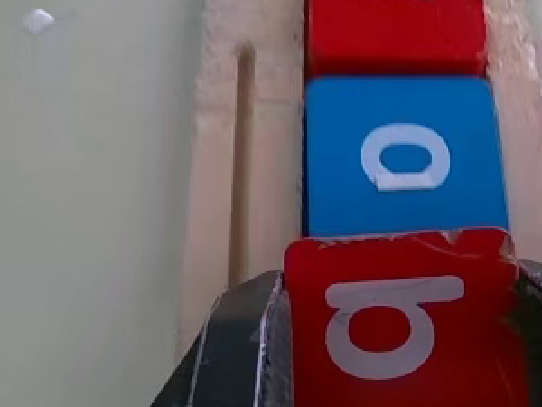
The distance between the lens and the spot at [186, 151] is 13 centimetres.
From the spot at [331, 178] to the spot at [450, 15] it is 4 centimetres.
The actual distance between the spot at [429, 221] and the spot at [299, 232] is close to 2 centimetres.
